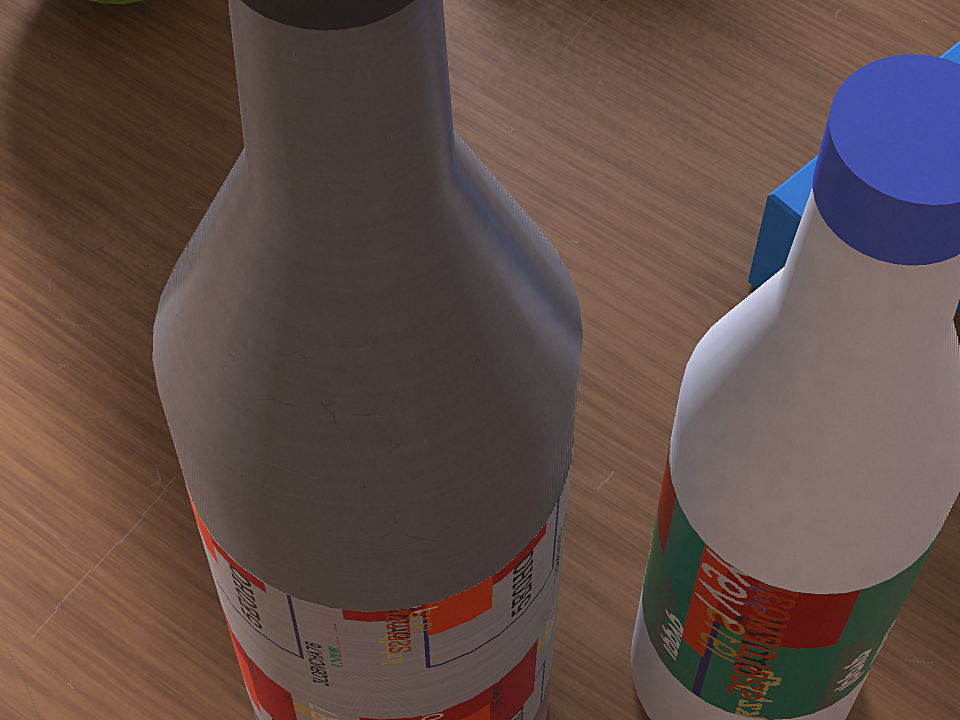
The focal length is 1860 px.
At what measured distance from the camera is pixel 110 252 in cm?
56.0

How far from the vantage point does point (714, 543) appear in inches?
15.03

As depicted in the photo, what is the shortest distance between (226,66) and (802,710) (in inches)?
11.20

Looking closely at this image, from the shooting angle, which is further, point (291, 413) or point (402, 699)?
point (402, 699)

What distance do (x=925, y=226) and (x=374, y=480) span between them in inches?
3.82

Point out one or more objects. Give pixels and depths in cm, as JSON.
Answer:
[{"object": "bottle", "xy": [817, 428], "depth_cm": 34.2}]

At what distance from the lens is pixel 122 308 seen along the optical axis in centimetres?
55.0

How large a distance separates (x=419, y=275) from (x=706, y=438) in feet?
0.334

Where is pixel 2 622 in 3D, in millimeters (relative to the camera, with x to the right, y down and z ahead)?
(-128, 71, 499)

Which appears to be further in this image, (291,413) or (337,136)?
(291,413)

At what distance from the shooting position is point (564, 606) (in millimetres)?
502

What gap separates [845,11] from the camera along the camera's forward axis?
609 millimetres

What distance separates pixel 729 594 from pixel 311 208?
162 millimetres

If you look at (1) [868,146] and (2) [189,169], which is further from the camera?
(2) [189,169]

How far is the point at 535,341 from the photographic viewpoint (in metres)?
0.309

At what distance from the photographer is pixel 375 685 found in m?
0.372

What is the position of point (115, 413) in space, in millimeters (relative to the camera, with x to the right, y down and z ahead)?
(-104, 15, 532)

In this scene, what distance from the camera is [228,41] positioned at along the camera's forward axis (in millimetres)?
602
